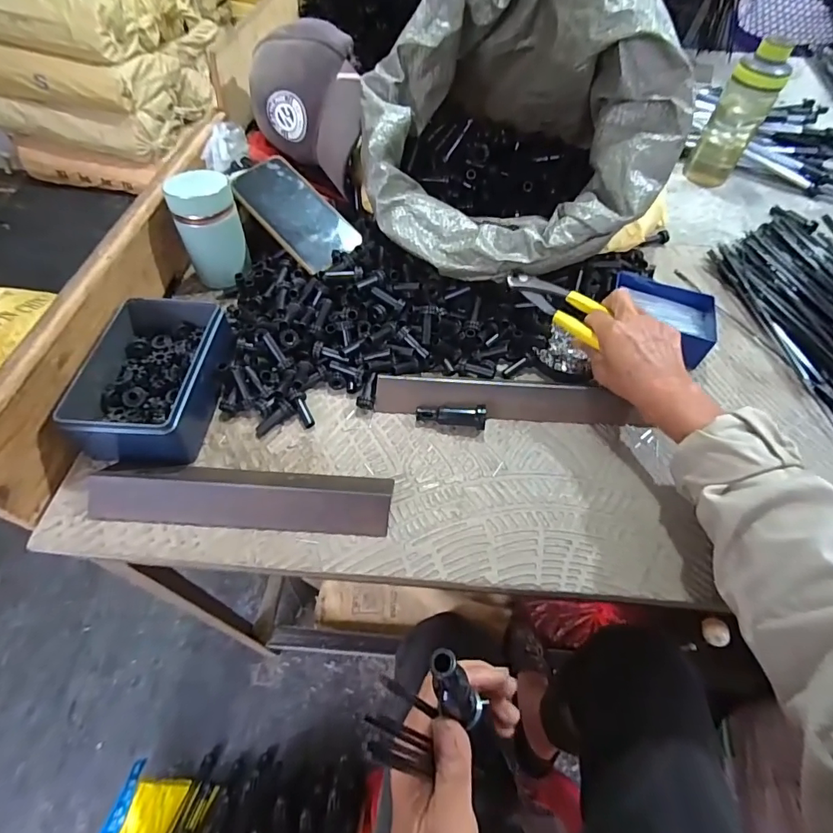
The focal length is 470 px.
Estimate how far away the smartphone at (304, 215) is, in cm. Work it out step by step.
Edges: (235, 172), (329, 267)
Real size across the view ≈ 15.5 cm
Apparent size = sqrt((329 - 235)^2 + (267 - 172)^2) = 134 px
Distance = focal length * real size / apparent size = 470 * 15.5 / 134 = 54.4 cm
